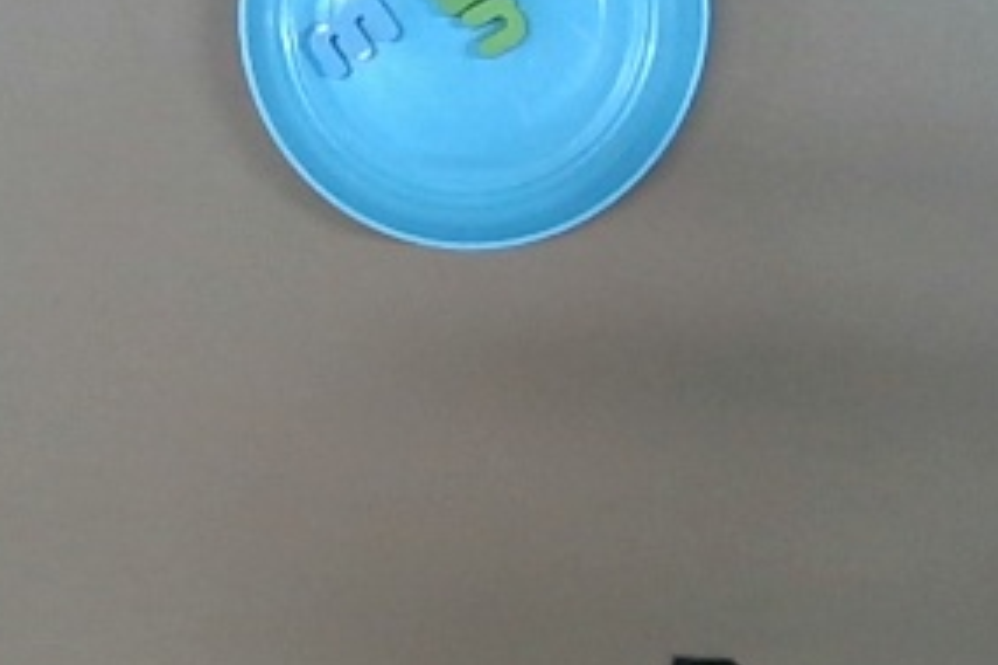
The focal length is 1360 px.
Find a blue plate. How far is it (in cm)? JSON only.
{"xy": [569, 120], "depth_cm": 60.0}
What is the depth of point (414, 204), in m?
0.603
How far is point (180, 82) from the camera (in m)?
0.608
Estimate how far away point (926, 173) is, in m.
0.614
